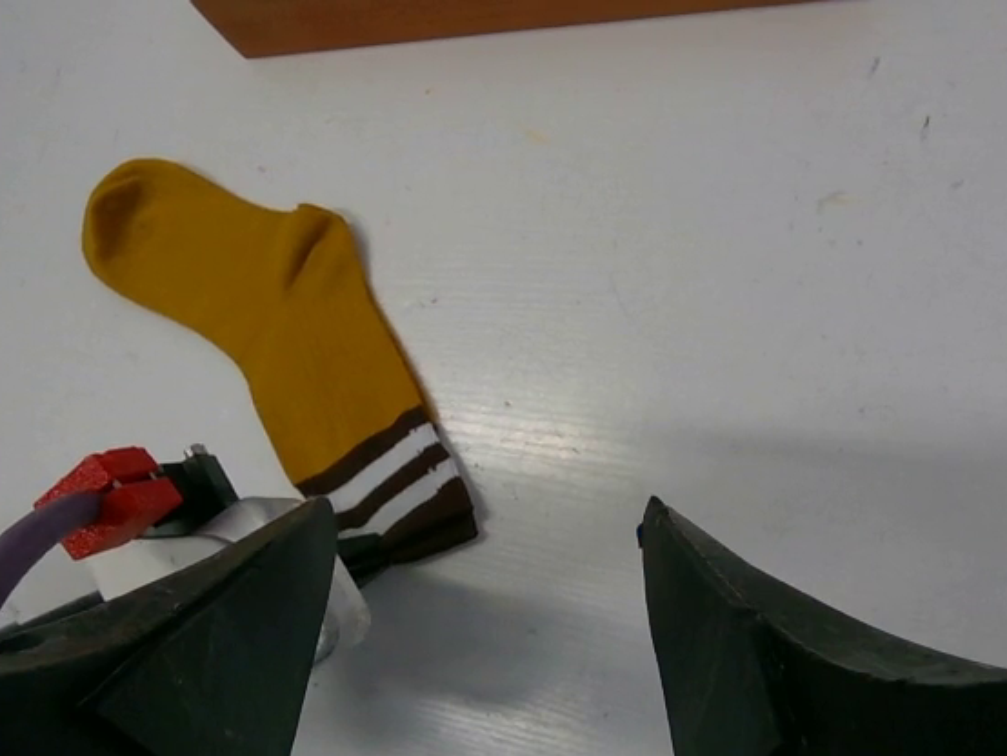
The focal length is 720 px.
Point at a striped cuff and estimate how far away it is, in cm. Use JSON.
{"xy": [397, 491], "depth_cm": 33.6}
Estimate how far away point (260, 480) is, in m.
0.368
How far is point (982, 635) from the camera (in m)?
0.253
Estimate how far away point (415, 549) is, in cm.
32.8
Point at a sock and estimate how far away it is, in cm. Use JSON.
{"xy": [268, 282], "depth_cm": 38.3}
